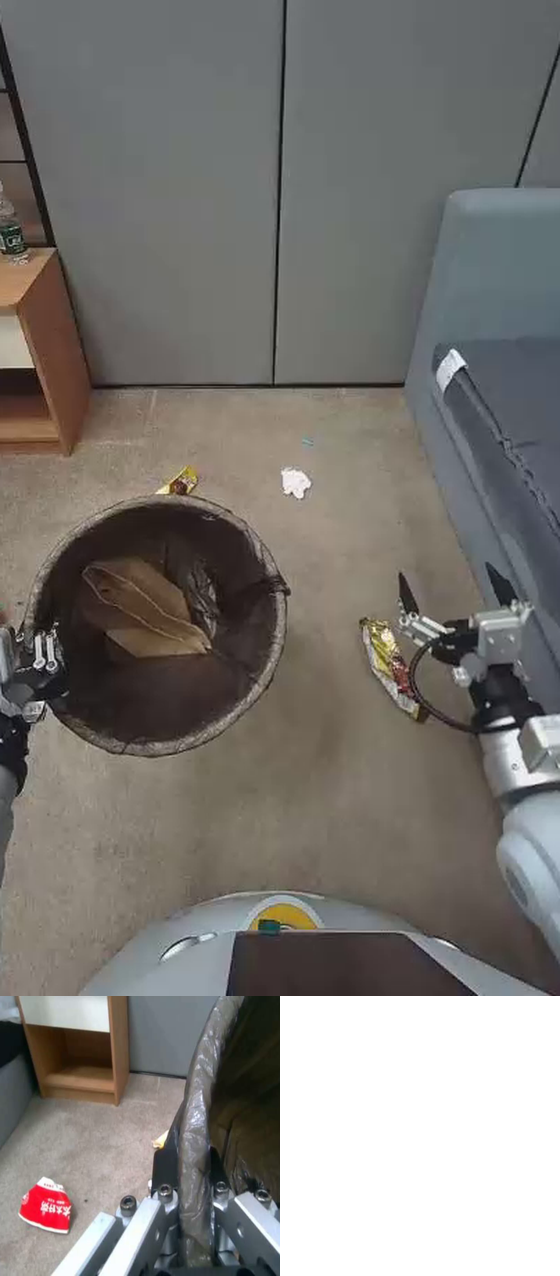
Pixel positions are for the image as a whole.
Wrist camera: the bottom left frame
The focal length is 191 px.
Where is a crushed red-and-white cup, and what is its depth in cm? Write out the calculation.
Location: (47, 1210)
Endpoints: (23, 1196), (71, 1212)
Span in the image = sqrt((71 - 23)**2 + (1212 - 1196)**2) = 51 px
Physical span ~ 15.2 cm
Distance from the camera = focal length * physical span / span in the image = 191 * 15.2 / 51 = 56.9 cm
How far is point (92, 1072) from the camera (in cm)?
106.7
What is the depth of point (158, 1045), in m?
1.142
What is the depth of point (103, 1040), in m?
1.153
